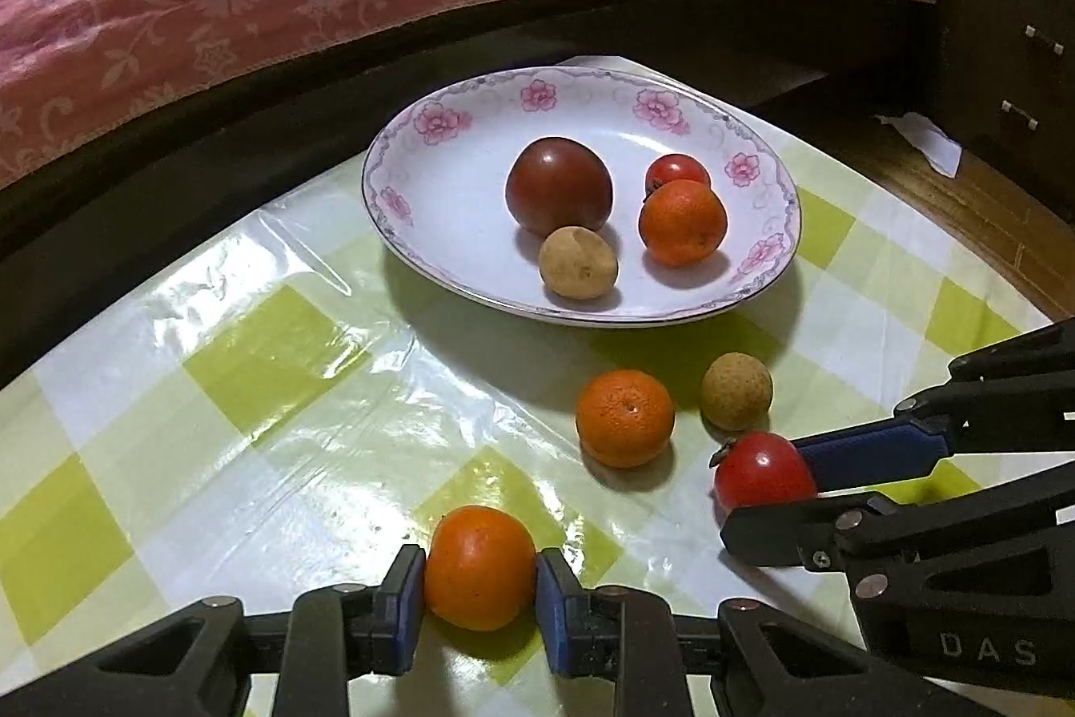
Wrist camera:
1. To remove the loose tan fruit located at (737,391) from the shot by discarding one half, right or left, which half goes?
right
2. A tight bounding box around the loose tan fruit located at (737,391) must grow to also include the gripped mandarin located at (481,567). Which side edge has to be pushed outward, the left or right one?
left
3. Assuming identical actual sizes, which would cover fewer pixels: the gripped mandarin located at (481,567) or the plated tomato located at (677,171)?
the plated tomato
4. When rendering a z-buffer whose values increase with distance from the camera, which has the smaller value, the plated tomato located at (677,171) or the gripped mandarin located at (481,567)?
the gripped mandarin
